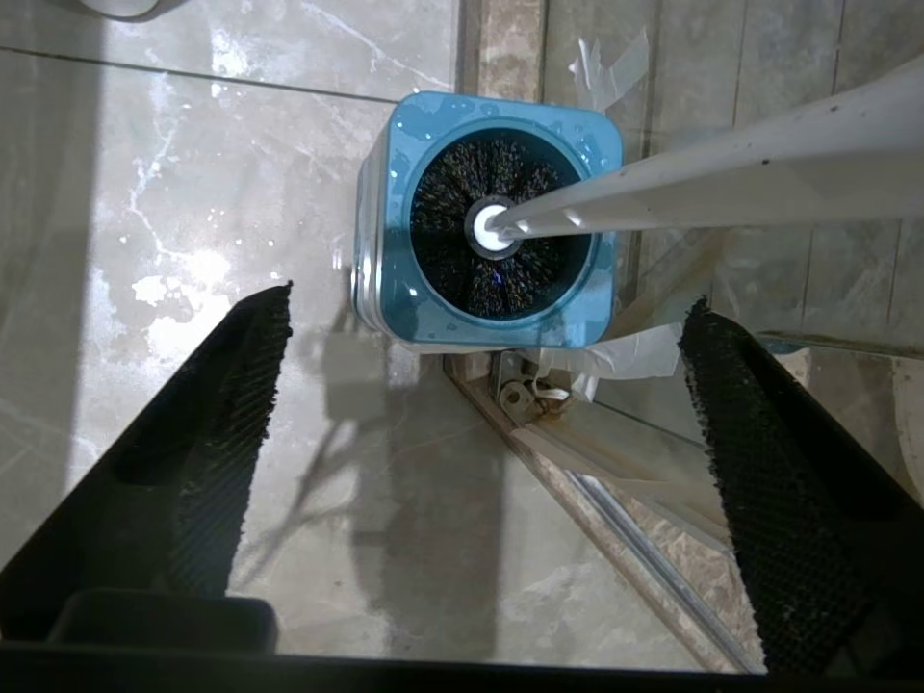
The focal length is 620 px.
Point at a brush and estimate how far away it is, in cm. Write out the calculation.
Position in the image: (499, 277)
Edge pixels: (477, 133), (516, 318)
Size in the image = sqrt((516 - 477)^2 + (318 - 133)^2) = 189 px
True size: about 7.9 cm
Depth = focal length * true size / size in the image = 620 * 7.9 / 189 = 25.9 cm
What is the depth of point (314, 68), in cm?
40.1
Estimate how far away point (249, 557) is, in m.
0.425
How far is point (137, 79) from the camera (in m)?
0.378
